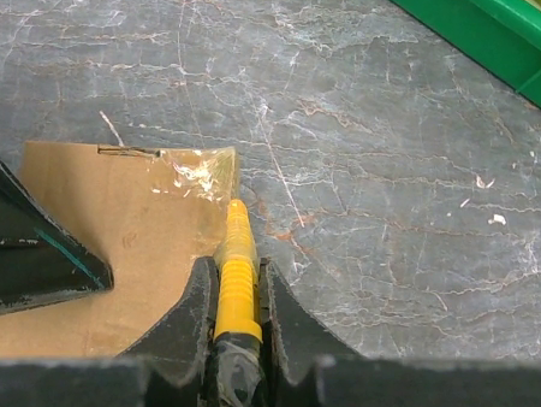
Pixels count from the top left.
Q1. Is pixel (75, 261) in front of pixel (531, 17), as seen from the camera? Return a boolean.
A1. True

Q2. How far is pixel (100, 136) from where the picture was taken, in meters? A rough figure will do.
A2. Approximately 0.29m

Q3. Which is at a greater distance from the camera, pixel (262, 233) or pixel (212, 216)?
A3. Pixel (262, 233)

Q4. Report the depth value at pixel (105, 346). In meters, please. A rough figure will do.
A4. Approximately 0.20m

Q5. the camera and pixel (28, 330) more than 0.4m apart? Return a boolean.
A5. False

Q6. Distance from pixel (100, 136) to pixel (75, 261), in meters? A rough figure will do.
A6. Approximately 0.12m

